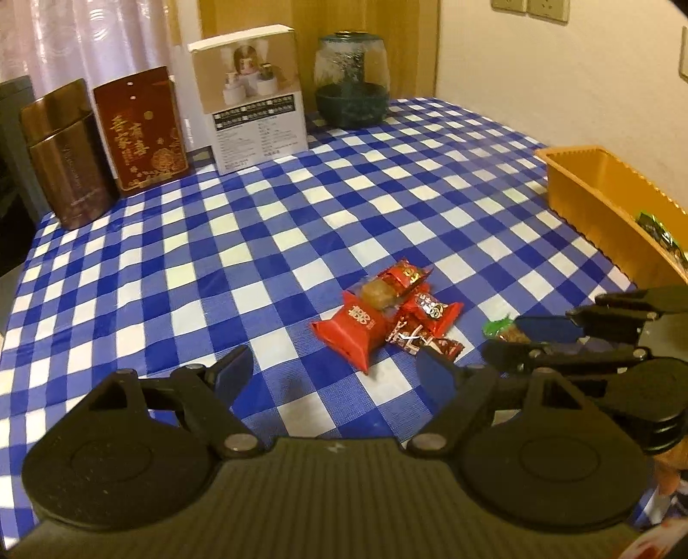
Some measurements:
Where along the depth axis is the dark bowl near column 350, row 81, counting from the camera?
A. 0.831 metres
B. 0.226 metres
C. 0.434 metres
C. 0.434 metres

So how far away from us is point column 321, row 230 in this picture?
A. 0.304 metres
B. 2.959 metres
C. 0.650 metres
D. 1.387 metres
A. 0.304 metres

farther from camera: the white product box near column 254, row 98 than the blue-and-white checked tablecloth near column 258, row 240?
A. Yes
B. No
A. Yes

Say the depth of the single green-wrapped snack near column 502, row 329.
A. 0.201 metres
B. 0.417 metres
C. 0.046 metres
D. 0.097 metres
A. 0.201 metres

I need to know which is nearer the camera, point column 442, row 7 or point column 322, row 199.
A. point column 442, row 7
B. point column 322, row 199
B. point column 322, row 199

